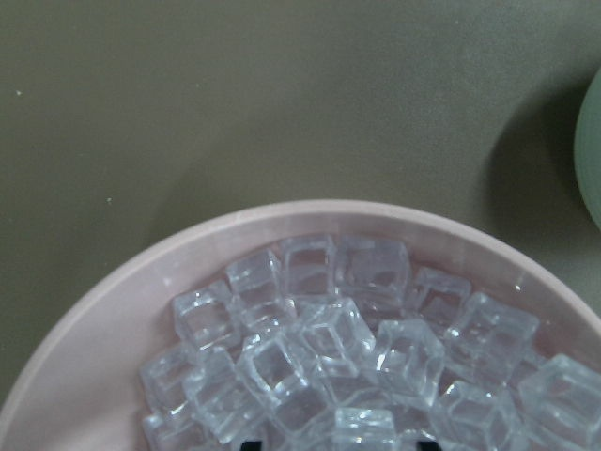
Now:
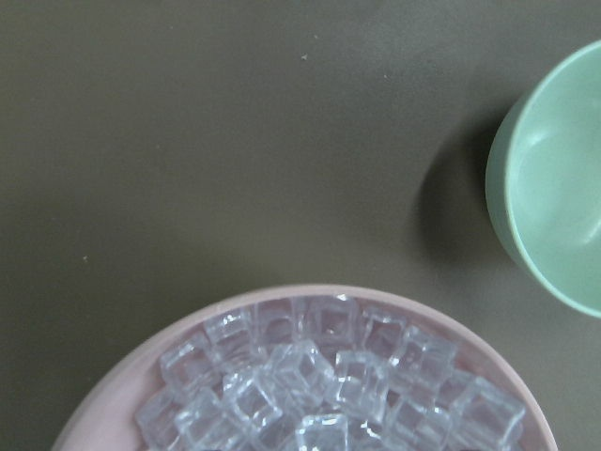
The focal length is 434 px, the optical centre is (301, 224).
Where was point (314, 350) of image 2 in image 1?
[353, 313]
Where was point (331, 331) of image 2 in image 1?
[374, 284]
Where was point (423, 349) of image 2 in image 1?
[493, 321]
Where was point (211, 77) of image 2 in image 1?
[261, 13]
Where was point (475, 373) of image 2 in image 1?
[563, 355]
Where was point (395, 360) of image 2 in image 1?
[455, 332]
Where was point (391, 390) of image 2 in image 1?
[446, 369]
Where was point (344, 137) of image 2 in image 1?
[404, 87]
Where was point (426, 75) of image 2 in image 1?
[505, 23]
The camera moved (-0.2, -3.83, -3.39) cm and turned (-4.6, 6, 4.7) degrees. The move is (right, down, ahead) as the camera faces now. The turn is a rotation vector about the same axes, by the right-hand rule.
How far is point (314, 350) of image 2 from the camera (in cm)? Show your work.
Match in image 1: (353, 313)
Lens distortion: small
Corrected for the turn = (353, 313) rotated by (4.6, -6, -4.7) degrees = (313, 274)
Parallax in y = 274 − 350 = -76 px
Pixels from centre = 274 − 224 = 50 px
Depth = (focal length × move down − pixels from centre × move ahead) ÷ parallax = (434 × (-3.83) − 50 × (-3.39)) ÷ (-76) = (-1662.22 − (-169.5)) ÷ (-76) = -1492.72 ÷ (-76) = 19.6 cm
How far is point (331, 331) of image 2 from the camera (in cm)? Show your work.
Match in image 1: (374, 284)
Lens distortion: small
Corrected for the turn = (374, 284) rotated by (4.6, -6, -4.7) degrees = (331, 244)
Parallax in y = 244 − 331 = -87 px
Pixels from centre = 244 − 224 = 20 px
Depth = (focal length × move down − pixels from centre × move ahead) ÷ parallax = (434 × (-3.83) − 20 × (-3.39)) ÷ (-87) = (-1662.22 − (-67.8)) ÷ (-87) = -1594.42 ÷ (-87) = 18.3 cm
